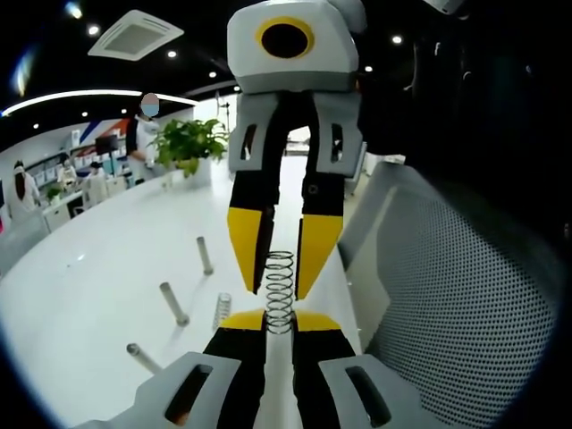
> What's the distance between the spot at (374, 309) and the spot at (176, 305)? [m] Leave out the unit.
0.234
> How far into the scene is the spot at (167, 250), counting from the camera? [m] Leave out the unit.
0.311
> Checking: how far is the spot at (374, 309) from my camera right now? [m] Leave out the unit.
0.203
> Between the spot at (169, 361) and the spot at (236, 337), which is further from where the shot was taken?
spot at (169, 361)
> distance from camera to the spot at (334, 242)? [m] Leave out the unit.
0.093
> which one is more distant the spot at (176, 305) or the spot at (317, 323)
spot at (176, 305)
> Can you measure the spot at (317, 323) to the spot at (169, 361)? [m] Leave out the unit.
0.162
